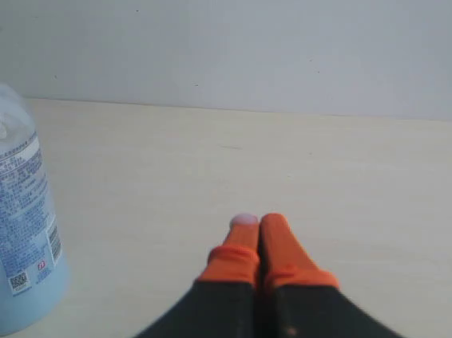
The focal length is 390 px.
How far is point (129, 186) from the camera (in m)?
0.478
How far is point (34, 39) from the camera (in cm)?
64.7
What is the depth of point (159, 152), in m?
0.551
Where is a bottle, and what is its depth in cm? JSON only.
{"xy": [24, 239], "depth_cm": 28.5}
